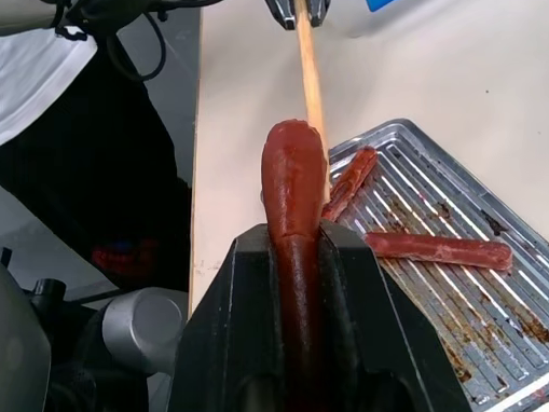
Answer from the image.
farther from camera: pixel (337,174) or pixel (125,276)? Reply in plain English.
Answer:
It's pixel (125,276).
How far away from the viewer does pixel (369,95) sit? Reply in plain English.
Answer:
Around 14.7 inches.
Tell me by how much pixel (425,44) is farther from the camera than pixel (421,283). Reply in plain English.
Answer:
Roughly 4.6 inches farther from the camera.
